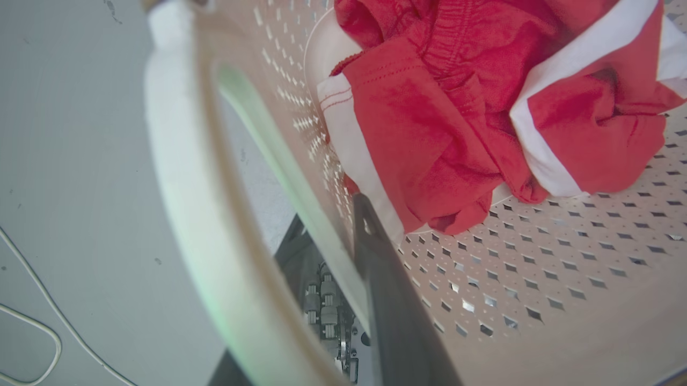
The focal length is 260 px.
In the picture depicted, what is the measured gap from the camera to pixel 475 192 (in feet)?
0.64

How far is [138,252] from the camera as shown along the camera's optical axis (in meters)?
0.45

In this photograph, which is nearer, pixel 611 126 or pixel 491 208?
pixel 611 126

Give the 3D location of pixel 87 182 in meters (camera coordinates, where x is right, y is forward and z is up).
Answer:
(-0.426, 0.423, 0.002)

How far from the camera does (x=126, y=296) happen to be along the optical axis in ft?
1.51

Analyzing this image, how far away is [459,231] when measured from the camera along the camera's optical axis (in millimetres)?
219

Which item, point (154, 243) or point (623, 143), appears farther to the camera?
point (154, 243)

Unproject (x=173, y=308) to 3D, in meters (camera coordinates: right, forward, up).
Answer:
(-0.306, 0.466, -0.227)

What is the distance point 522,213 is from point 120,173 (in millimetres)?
555

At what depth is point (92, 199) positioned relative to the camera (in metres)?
0.43

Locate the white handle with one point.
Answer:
(183,203)

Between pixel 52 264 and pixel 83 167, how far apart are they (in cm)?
19.8

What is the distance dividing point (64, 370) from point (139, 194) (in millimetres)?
422

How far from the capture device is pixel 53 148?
0.41 m

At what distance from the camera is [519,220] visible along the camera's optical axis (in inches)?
8.16

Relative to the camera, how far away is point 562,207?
0.20 metres

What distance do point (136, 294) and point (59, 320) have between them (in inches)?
7.03
